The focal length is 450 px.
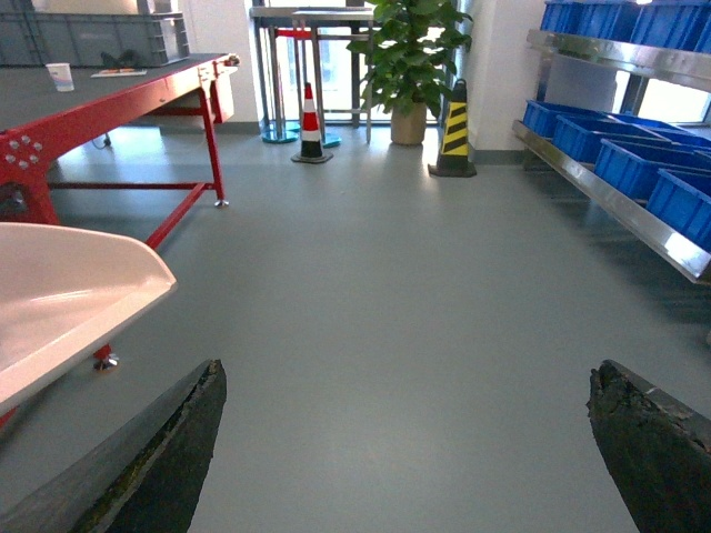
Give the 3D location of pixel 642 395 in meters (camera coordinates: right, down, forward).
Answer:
(0.052, 0.023, 0.083)

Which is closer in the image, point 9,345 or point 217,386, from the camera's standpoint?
point 217,386

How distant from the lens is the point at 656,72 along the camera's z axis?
5.642 feet

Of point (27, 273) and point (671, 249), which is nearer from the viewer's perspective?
point (27, 273)

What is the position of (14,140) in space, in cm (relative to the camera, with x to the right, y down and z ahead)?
(-87.4, -33.7, 110.5)

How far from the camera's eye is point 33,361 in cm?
21.2

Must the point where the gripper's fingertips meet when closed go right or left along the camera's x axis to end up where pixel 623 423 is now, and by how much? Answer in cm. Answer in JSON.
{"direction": "right", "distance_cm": 4.1}

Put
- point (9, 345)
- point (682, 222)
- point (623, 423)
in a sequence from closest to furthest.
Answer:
point (623, 423), point (9, 345), point (682, 222)

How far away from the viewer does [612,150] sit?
2070 millimetres

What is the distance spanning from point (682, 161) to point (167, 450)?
8.390 ft

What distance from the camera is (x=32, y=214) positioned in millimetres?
1206

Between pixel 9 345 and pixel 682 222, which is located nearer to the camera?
pixel 9 345

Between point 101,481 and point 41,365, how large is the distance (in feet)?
0.616

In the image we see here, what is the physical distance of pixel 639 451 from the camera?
8.1cm

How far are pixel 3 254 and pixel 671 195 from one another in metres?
2.021

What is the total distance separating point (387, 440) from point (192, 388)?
1284mm

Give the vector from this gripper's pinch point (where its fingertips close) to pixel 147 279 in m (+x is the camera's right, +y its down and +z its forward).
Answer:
(-0.142, -0.020, 0.171)

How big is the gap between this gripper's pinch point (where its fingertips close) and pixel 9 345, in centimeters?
25.4

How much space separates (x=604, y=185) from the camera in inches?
81.76

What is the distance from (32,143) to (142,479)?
56.15 inches

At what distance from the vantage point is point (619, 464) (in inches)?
3.40

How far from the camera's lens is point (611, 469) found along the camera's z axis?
8.9cm

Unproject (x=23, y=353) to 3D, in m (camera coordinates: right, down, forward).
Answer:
(-0.187, 0.043, 0.242)

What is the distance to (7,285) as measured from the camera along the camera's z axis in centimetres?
27.3

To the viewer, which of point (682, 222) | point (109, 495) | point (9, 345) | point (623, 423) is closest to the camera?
point (109, 495)

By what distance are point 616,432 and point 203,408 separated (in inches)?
3.19

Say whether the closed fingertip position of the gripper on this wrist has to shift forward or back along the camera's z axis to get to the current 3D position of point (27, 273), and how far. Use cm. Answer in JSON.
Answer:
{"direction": "forward", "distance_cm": 17.4}
